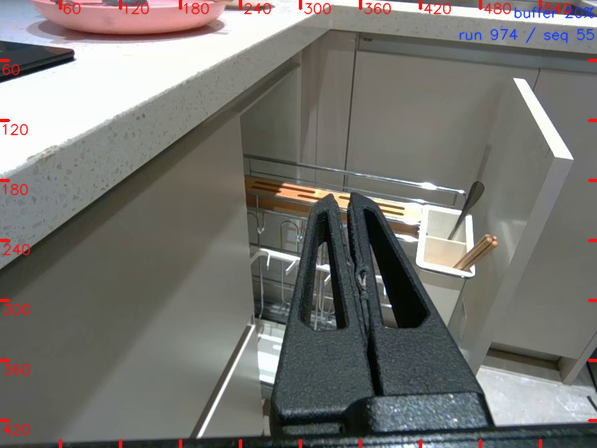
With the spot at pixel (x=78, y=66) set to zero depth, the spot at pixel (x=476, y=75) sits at 36.6 centimetres.
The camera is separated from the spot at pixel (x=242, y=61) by 36.2 centimetres.
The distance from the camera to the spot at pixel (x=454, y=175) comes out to 77.8 centimetres.
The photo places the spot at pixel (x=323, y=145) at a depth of 81.7 centimetres.
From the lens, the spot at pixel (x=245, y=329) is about 63.1 centimetres away.
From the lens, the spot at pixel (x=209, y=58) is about 33.0 centimetres away.
